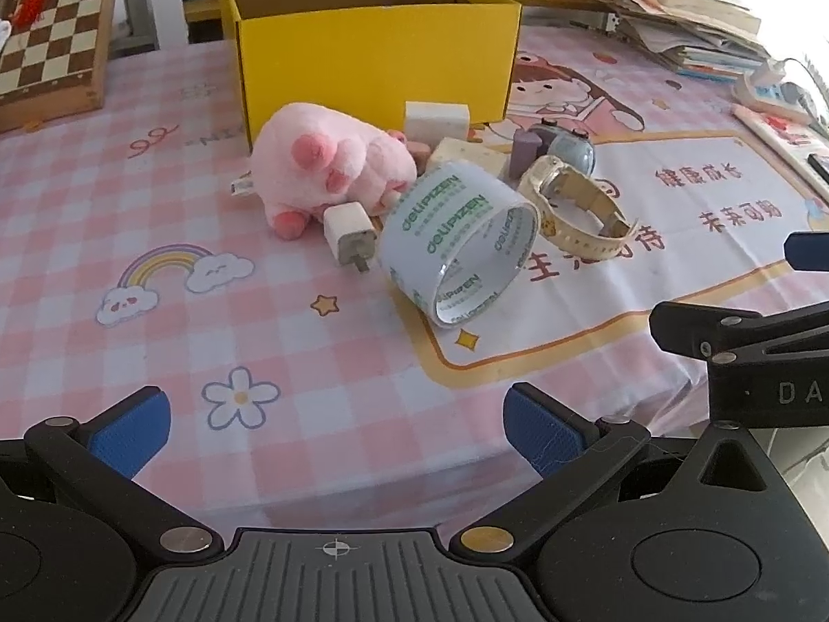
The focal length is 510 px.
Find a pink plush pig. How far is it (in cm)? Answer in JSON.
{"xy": [316, 157], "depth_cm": 28.8}
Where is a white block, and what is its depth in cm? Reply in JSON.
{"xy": [431, 124], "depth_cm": 38.5}
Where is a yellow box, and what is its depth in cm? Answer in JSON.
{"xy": [362, 40], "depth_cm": 36.2}
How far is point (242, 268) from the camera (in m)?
0.322
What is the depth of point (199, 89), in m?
0.512
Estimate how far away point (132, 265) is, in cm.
32.6
